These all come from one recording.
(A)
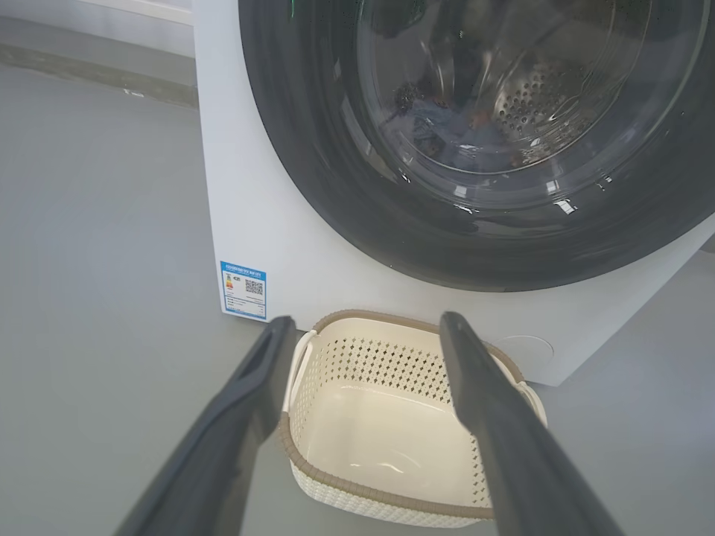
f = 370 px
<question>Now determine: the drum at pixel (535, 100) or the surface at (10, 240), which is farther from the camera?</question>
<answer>The surface at (10, 240), by depth.</answer>
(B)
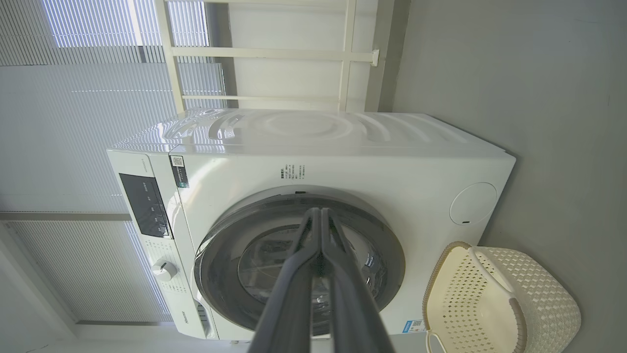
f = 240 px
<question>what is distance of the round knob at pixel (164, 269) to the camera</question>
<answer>I'd estimate 532 mm.</answer>
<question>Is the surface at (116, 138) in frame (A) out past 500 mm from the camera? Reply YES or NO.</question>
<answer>YES</answer>
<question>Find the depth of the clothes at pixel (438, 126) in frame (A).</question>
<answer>369 mm from the camera.</answer>
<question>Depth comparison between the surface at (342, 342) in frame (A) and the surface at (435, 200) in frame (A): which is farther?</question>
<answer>The surface at (342, 342) in frame (A) lies farther out.</answer>
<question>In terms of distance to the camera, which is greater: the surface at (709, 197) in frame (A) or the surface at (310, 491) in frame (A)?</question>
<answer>The more distant is the surface at (310, 491) in frame (A).</answer>
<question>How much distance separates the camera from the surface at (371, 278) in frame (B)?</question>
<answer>Estimated at 536 mm.</answer>
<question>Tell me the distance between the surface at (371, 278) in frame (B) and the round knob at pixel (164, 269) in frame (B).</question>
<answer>About 466 mm.</answer>
